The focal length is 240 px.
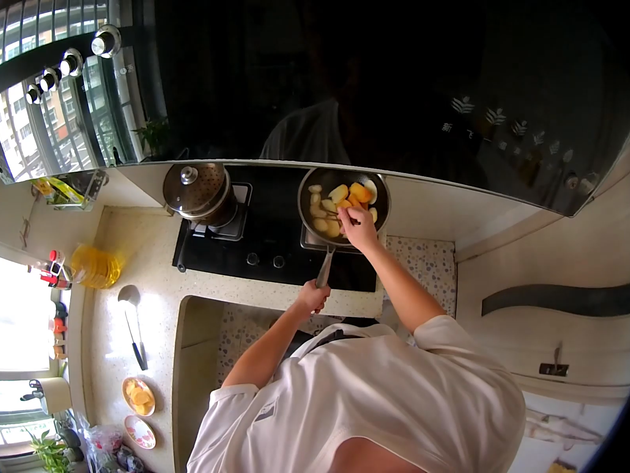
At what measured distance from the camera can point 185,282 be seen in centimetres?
80.9

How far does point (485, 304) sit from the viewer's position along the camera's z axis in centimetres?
127.9

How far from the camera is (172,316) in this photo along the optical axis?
776 millimetres

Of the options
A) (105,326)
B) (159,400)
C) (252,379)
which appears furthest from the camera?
(105,326)

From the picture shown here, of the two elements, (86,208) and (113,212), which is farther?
(113,212)

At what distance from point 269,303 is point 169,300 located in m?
0.400

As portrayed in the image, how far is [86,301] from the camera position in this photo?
0.721m

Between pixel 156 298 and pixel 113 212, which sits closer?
pixel 156 298

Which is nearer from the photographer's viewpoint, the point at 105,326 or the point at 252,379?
the point at 252,379

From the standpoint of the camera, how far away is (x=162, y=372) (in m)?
0.699

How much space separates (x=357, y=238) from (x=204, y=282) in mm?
571

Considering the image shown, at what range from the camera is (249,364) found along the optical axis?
17.35 inches

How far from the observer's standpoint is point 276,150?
1.329 ft

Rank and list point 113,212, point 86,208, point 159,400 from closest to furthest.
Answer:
point 86,208, point 159,400, point 113,212

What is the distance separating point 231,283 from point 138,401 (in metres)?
0.664

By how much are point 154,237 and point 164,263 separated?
13.9 cm

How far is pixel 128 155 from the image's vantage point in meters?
1.073

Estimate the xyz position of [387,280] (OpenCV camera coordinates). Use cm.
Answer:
(16.9, 10.1, 53.7)

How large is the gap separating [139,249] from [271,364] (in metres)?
0.799

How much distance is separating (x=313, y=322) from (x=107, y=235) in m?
1.332

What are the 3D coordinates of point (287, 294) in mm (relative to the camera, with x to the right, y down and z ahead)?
(-90, 199, 810)

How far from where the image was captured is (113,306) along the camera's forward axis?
75.2 centimetres

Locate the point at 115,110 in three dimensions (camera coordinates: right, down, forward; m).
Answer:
(-1.152, -0.748, 0.919)
